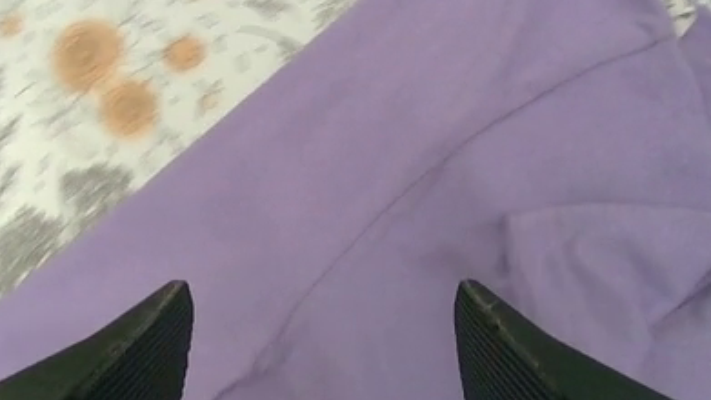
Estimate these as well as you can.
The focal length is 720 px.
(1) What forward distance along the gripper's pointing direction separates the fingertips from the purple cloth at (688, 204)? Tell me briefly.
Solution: Close to 10.3 cm.
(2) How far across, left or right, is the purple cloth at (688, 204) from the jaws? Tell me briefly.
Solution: For the purple cloth at (688, 204): 14.6 cm to the right.
